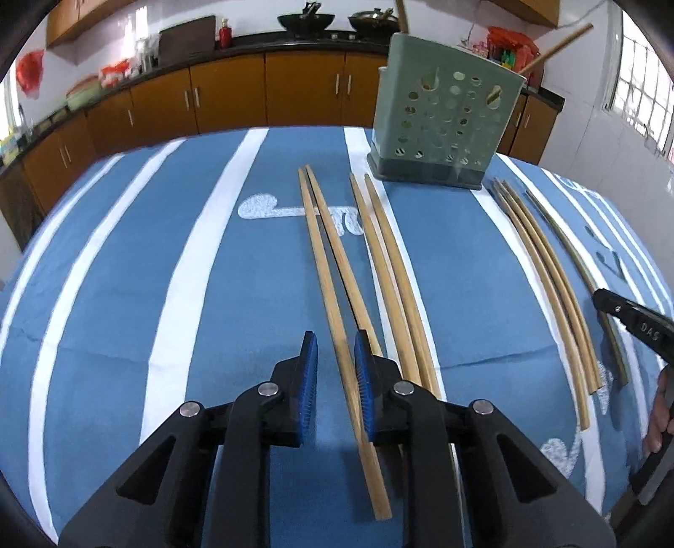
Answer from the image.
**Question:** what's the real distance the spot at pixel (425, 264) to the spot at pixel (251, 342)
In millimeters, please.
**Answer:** 124

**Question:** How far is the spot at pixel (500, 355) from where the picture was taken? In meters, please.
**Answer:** 0.131

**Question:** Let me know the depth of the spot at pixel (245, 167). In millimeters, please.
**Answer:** 246

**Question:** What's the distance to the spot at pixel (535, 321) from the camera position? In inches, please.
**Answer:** 5.8

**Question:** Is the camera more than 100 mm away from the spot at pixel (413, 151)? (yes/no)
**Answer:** Yes

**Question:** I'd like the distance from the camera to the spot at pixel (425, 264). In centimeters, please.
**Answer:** 17.4

